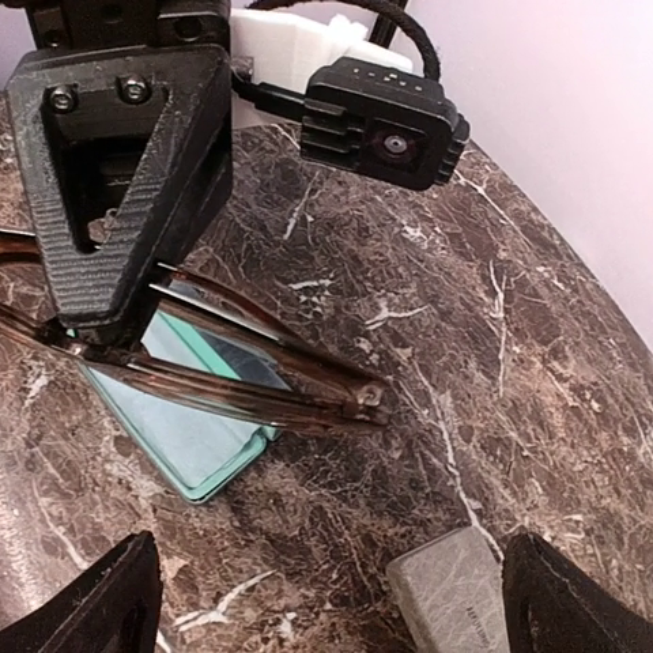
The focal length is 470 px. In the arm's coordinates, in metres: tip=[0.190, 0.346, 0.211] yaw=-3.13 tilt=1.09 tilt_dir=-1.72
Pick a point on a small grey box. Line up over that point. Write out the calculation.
Small grey box: at (446, 584)
Where the gripper would land: (239, 595)
Offset right in the image: about 0.124 m
Offset up in the image: about 0.006 m
Image right, in the arm's axes = (cos(yaw), sin(yaw)) = (cos(-3.13), sin(-3.13)) = (-1.000, -0.012)
Image up, in the arm's axes = (-sin(yaw), cos(yaw)) = (0.012, -1.000)
Move = offset right * image right + offset up * image up = 0.124 * (-1.000, -0.012) + 0.006 * (0.012, -1.000) = (-0.124, -0.007) m
Target = tip + move = (0.190, 0.346) + (-0.124, -0.007) = (0.066, 0.339) m
Distance to move = sqrt((-0.124)^2 + (-0.007)^2) = 0.124 m
Lined up already (within 0.02 m)? 0.124 >= 0.02, so no
